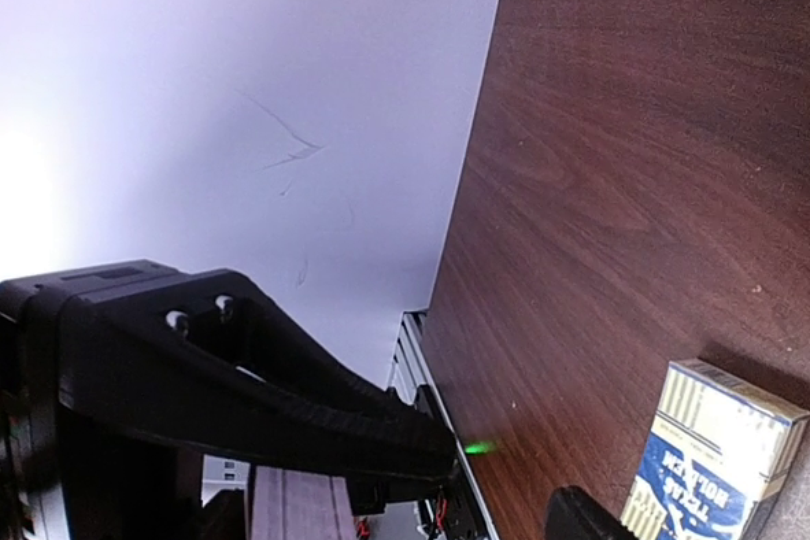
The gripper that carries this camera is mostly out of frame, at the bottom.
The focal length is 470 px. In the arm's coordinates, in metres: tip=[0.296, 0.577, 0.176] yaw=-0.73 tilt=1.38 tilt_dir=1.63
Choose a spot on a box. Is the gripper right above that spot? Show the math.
Box: at (722, 444)
Spot straight below the gripper: (401, 518)
Offset right in the picture ≈ -0.017 m, ignoring height (the point only appears right of the landing spot because of the viewpoint)
Offset up in the picture ≈ 0.002 m
Picture right, in the arm's axes = (cos(yaw), sin(yaw)) = (cos(-0.73), sin(-0.73)) = (0.745, -0.667)
Picture up, in the arm's axes = (-sin(yaw), cos(yaw)) = (0.667, 0.745)
Move = offset right · picture right + offset up · picture up = -0.017 · (0.745, -0.667) + 0.002 · (0.667, 0.745) = (-0.011, 0.013) m
Goal = tip + move = (0.296, 0.577) + (-0.011, 0.013) = (0.285, 0.590) m
Distance to move = √((-0.011)² + 0.013²) = 0.017 m
Lined up (within 0.02 m)? 0.017 < 0.02, so yes
